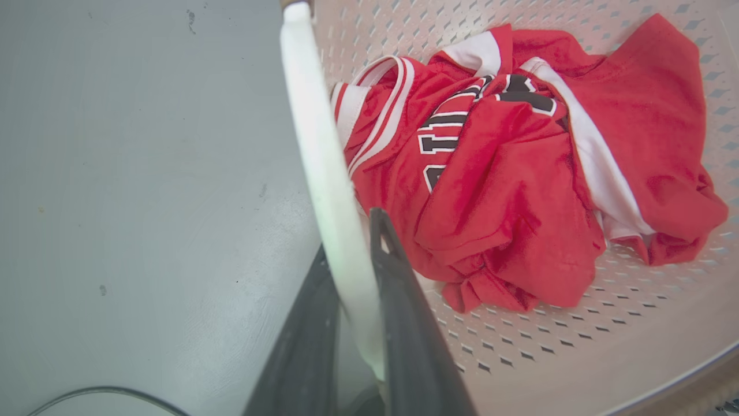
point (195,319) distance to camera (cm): 28
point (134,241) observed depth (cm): 28
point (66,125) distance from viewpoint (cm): 28
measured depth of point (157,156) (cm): 28
